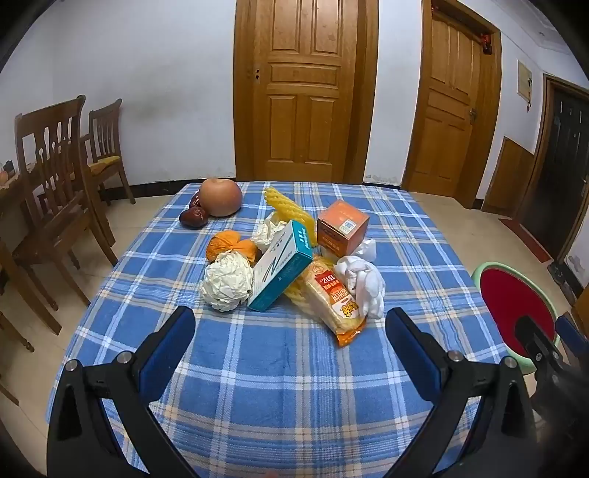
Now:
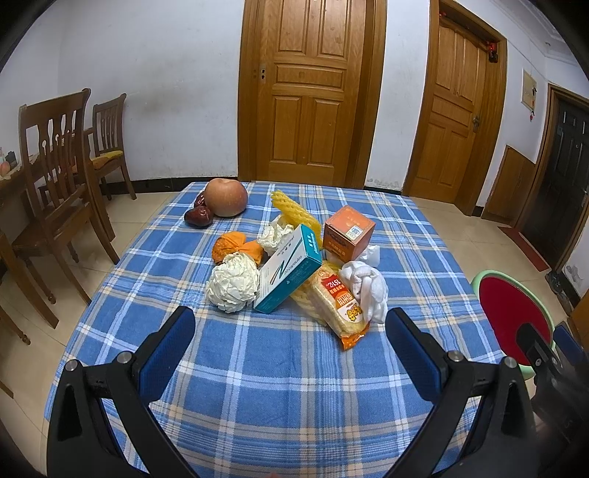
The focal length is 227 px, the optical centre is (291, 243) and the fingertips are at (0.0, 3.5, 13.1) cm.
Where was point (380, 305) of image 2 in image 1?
[375, 300]
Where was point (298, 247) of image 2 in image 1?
[288, 243]
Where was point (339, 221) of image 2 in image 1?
[332, 215]
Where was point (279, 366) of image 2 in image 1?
[274, 364]
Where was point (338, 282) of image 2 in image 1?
[332, 277]
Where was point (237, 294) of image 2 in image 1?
[229, 293]
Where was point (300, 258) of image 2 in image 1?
[291, 254]
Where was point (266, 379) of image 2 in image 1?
[260, 378]
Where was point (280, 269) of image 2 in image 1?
[272, 266]
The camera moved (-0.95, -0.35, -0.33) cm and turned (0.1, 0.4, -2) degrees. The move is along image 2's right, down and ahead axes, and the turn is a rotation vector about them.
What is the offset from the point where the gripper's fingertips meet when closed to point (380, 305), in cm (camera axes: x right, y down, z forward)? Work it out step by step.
Match in image 1: (375, 300)
Lens distortion: small
With the camera's turn undone = (375, 300) rotated by (-0.1, -0.4, 2) degrees = (371, 303)
Disparity in x = 371 - 380 = -9 px, too small to triangulate
Estimated depth ≈ 19.9 cm
Right of the camera ≈ 8.4 cm
Down from the camera ≈ 5.9 cm
From the fingertips = (right, down, depth) - fingertips = (8.4, 5.9, 19.9) - (0.0, 3.5, 13.1) = (8.4, 2.4, 6.8) cm
Would the fingertips close on that exact spot? no
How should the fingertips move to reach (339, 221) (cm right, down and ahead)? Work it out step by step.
Match in image 1: (332, 215)
Lens distortion: small
With the camera's turn undone = (332, 215) rotated by (-0.1, -0.4, 2) degrees = (331, 217)
Disparity in x = 331 - 339 = -8 px, too small to triangulate
Estimated depth ≈ 24.6 cm
Right of the camera ≈ 5.3 cm
Down from the camera ≈ -2.5 cm
From the fingertips = (right, down, depth) - fingertips = (5.3, -2.5, 24.6) - (0.0, 3.5, 13.1) = (5.3, -6.0, 11.5) cm
Would the fingertips close on that exact spot? no
